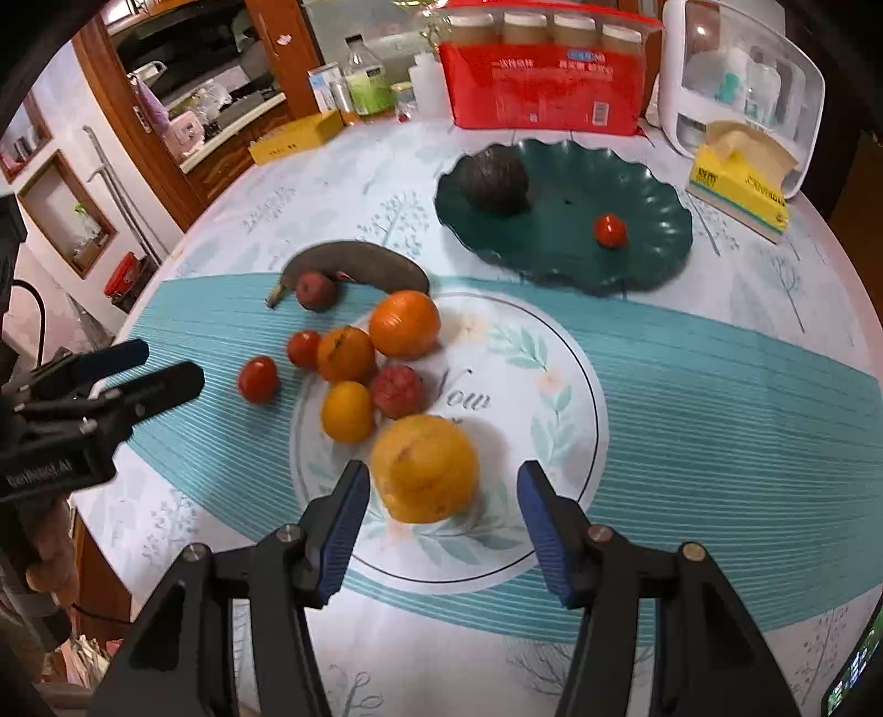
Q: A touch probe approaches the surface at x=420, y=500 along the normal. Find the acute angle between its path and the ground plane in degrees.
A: approximately 42°
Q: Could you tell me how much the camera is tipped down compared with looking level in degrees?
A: approximately 57°
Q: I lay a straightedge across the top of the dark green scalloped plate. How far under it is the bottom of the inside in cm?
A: approximately 1.9 cm
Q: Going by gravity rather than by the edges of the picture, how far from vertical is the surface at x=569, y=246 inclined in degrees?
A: approximately 89°
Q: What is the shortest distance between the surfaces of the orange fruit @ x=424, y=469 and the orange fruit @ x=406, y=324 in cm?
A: approximately 5.4 cm
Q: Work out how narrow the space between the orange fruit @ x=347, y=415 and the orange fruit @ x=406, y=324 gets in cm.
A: approximately 2.3 cm
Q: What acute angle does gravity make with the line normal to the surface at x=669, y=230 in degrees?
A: approximately 26°
